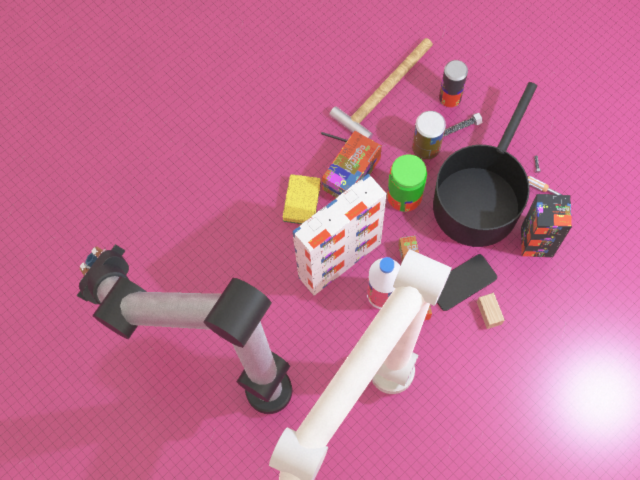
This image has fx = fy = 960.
Query: What is the true 3D distance from the point at x=527, y=248 to the sponge near x=301, y=198? (Unit: m) Format: JSON
Result: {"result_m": 0.51}
Query: Does the point at x=401, y=360 lie beyond 1 m of the camera? Format: JSON
Result: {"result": true}
Query: Please report the distance between the lens and the can near x=428, y=135. (Unit: m) Format: JSON
Result: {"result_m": 2.11}
